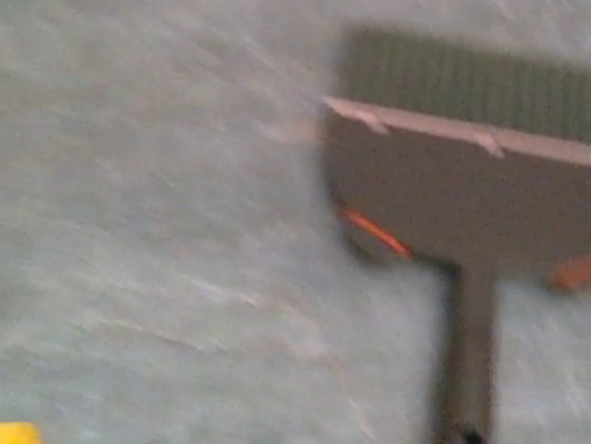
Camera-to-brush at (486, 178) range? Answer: roughly 32.3cm
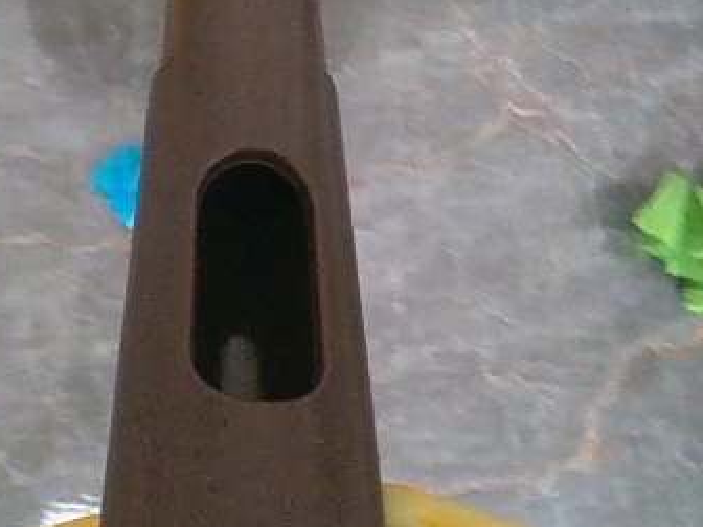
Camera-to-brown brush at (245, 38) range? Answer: roughly 8.9cm
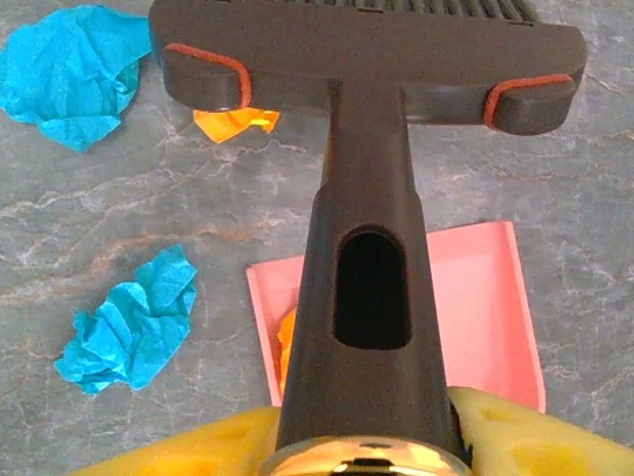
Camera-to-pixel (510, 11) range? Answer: roughly 16.5cm
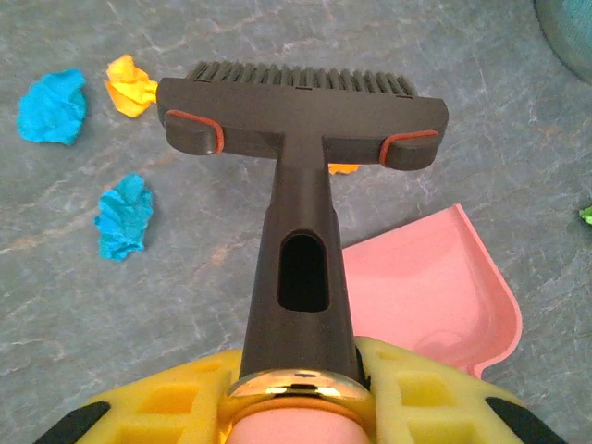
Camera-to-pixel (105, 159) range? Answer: roughly 32.3cm
